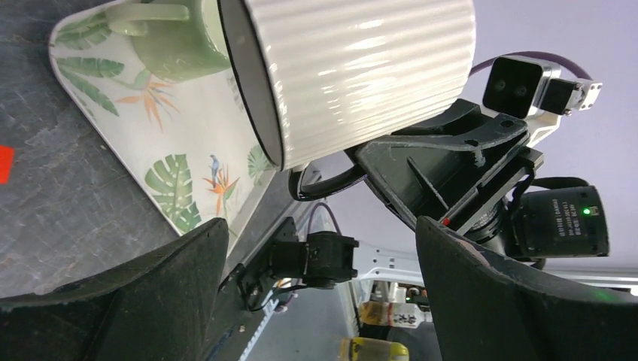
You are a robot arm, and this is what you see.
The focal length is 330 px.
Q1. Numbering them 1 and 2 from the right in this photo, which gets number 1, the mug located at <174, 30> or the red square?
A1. the mug

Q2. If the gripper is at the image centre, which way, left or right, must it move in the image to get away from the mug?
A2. right

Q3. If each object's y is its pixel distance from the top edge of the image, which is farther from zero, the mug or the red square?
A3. the red square

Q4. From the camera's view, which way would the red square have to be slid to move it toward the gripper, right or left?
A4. right

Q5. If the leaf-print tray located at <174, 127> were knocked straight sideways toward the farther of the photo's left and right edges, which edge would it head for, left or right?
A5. right

